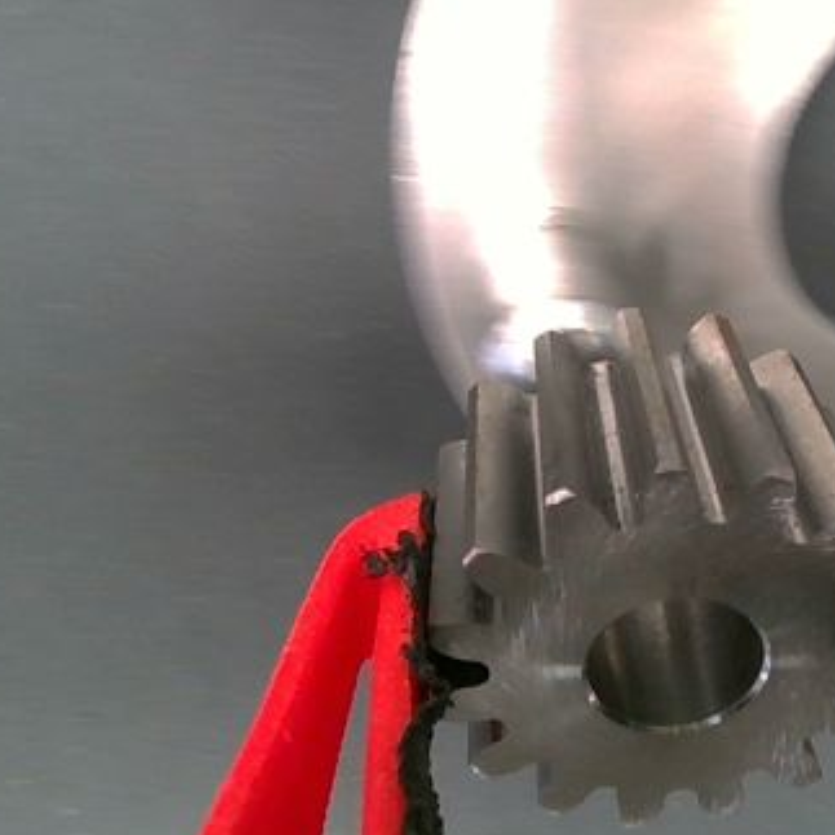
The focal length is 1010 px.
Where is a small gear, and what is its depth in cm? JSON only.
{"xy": [673, 570], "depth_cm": 7.9}
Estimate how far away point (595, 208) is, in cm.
12.1
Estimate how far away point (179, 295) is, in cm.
13.3
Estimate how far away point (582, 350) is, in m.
0.096
